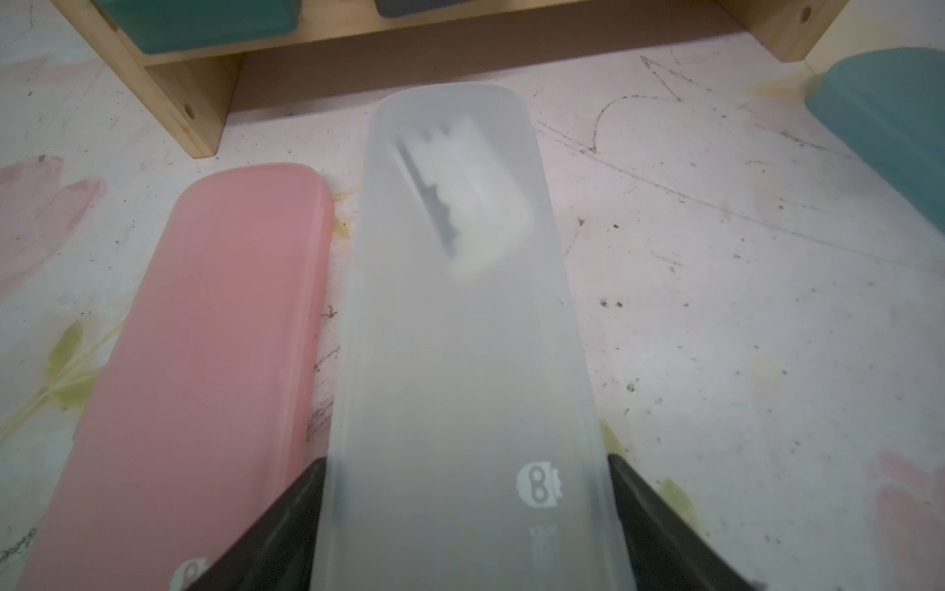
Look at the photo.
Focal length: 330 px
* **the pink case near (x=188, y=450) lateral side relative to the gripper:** left
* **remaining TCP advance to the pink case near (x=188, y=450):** 16 mm
